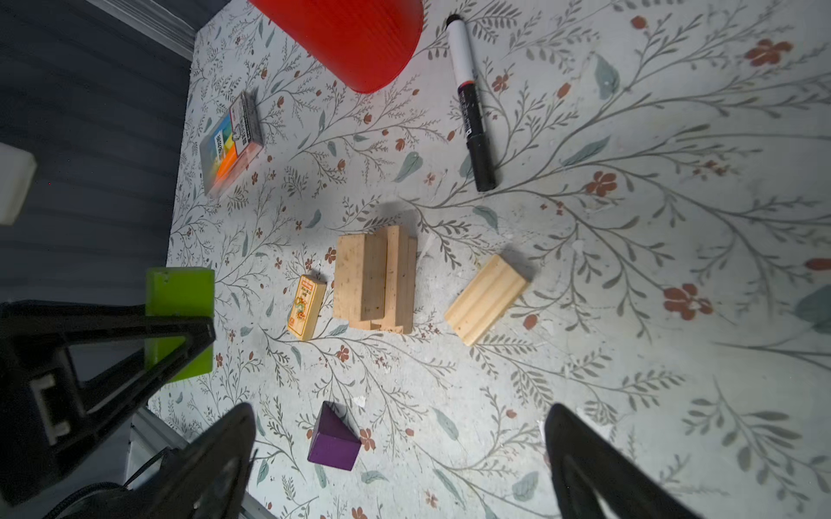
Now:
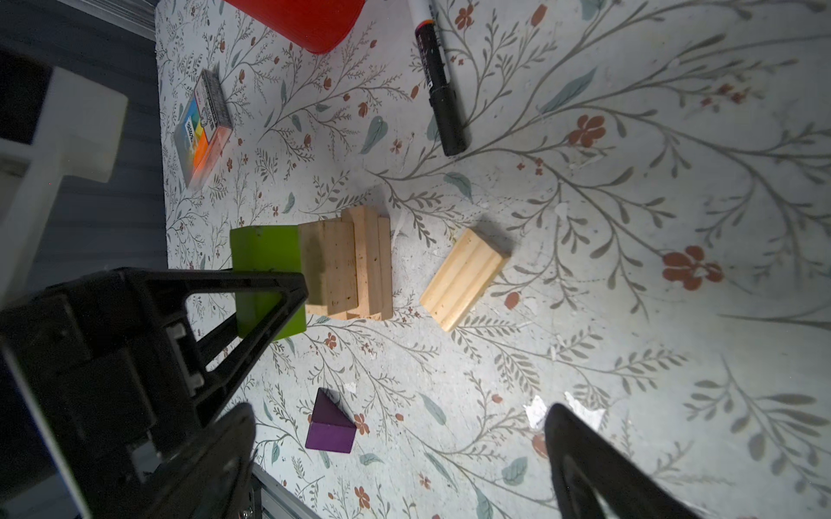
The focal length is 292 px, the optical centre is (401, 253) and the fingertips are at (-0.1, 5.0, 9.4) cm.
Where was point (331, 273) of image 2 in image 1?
[366, 282]
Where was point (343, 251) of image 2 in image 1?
[377, 264]
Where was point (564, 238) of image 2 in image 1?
[579, 269]
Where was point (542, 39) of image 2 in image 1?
[566, 109]
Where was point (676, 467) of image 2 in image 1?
[676, 479]
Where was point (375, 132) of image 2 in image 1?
[410, 165]
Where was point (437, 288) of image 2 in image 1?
[462, 305]
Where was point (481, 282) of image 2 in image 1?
[505, 302]
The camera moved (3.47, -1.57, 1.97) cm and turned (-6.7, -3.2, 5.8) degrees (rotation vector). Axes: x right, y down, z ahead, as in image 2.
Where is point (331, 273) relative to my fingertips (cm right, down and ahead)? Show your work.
Same point in image 1: (366, 282)
Lens distortion: small
Corrected for the turn = (366, 282) rotated by (6.7, 3.2, -5.8) degrees = (384, 250)
Shift in x = 384 − 331 = 53 px
Pixels from centre = 384 − 401 = -17 px
Depth = (focal length × move right − pixels from centre × move ahead) ÷ shift = (292 × 3.47 − (-17) × 1.97) ÷ 53 = (1013.24 − (-33.49)) ÷ 53 = 1046.73 ÷ 53 = 19.7 cm
Right of the camera = (x − centre x) × depth ÷ focal length = (331 − 401) × 19.7 ÷ 292 = -4.7 cm
Down from the camera = (y − centre y) × depth ÷ focal length = (273 − 253) × 19.7 ÷ 292 = 1.3 cm
Offset = (right, down, depth) − fingertips = (-4.7, 1.3, 19.7) − (-0.1, 5.0, 9.4) = (-4.6, -3.7, 10.3) cm
Would closing now pinch that exact spot? no
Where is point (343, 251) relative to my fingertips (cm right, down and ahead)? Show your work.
Same point in image 1: (377, 264)
Lens distortion: small
Corrected for the turn = (377, 264) rotated by (6.7, 3.2, -5.8) degrees = (393, 231)
Shift in x = 393 − 343 = 50 px
Pixels from centre = 393 − 401 = -8 px
Depth = (focal length × move right − pixels from centre × move ahead) ÷ shift = (292 × 3.47 − (-8) × 1.97) ÷ 50 = (1013.24 − (-15.76)) ÷ 50 = 1029 ÷ 50 = 20.6 cm
Right of the camera = (x − centre x) × depth ÷ focal length = (343 − 401) × 20.6 ÷ 292 = -4.1 cm
Down from the camera = (y − centre y) × depth ÷ focal length = (251 − 253) × 20.6 ÷ 292 = -0.1 cm
Offset = (right, down, depth) − fingertips = (-4.1, -0.1, 20.6) − (-0.1, 5.0, 9.4) = (-4.0, -5.1, 11.2) cm
Would closing now pinch that exact spot? no
